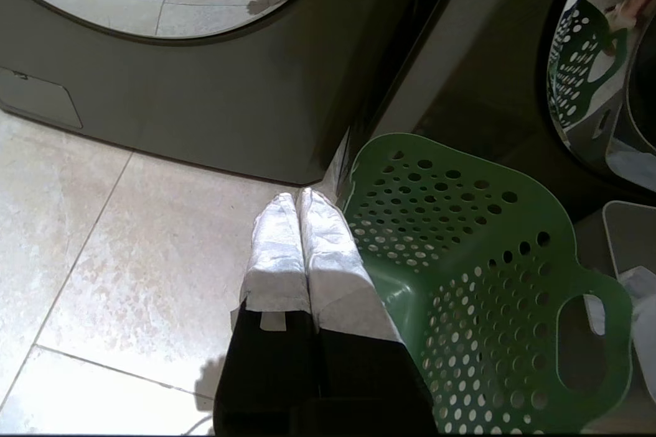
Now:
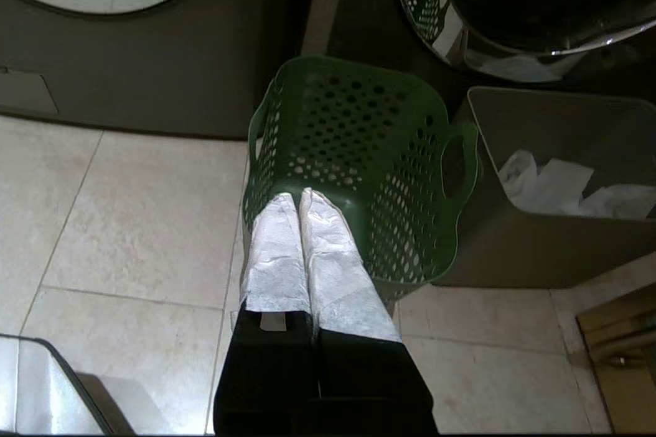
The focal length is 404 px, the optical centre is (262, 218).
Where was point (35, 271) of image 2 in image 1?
[31, 326]
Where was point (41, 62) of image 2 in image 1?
[66, 75]
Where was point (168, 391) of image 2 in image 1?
out of view
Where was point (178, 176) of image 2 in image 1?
[210, 222]
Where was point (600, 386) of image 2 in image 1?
out of view
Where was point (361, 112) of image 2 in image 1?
[450, 201]
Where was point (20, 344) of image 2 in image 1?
out of view
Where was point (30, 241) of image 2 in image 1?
[30, 285]
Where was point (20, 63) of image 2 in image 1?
[42, 72]
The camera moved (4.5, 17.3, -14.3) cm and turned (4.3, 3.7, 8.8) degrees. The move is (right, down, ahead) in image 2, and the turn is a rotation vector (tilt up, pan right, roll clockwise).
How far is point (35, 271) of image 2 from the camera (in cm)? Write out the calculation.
Match in image 1: (31, 326)
Lens distortion: small
With the camera's turn undone = (31, 326) rotated by (-4.3, -3.7, -8.8) degrees = (11, 403)
Shift in y = 403 − 271 = 132 px
Pixels from centre = 403 − 218 = 185 px
Depth = (focal length × move down − pixels from centre × move ahead) ÷ shift = (404 × 17.3 − 185 × (-14.3)) ÷ 132 = (6989.2 − (-2645.5)) ÷ 132 = 9634.7 ÷ 132 = 73.0 cm
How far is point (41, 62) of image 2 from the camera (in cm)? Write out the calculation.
Match in image 1: (66, 75)
Lens distortion: small
With the camera's turn undone = (66, 75) rotated by (-4.3, -3.7, -8.8) degrees = (19, 138)
Shift in y = 138 − 62 = 76 px
Pixels from centre = 138 − 218 = -80 px
Depth = (focal length × move down − pixels from centre × move ahead) ÷ shift = (404 × 17.3 − (-80) × (-14.3)) ÷ 76 = (6989.2 − 1144) ÷ 76 = 5845.2 ÷ 76 = 76.9 cm
